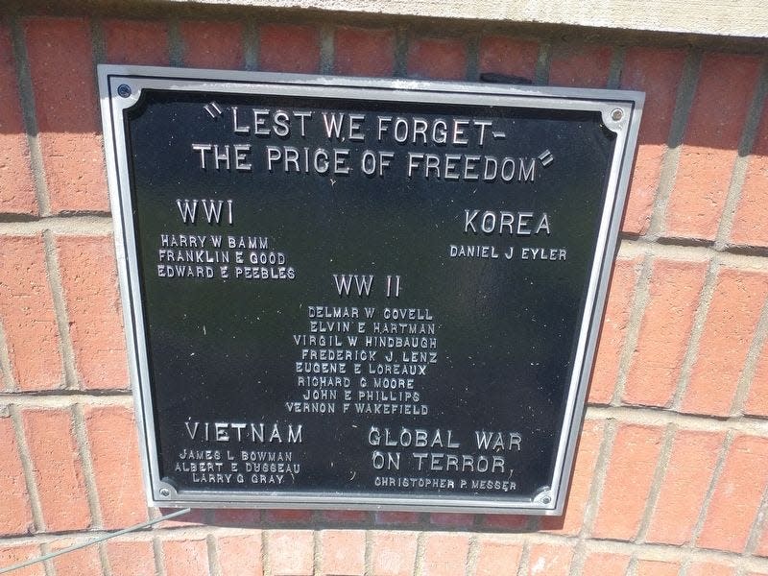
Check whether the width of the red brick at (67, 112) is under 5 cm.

No.

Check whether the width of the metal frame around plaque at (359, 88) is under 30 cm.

No.

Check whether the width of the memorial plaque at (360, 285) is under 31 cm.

No.

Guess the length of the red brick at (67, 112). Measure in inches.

7.6 in.

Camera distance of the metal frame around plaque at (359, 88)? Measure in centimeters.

80.4 cm.

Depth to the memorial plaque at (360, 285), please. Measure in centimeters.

86.4 cm.

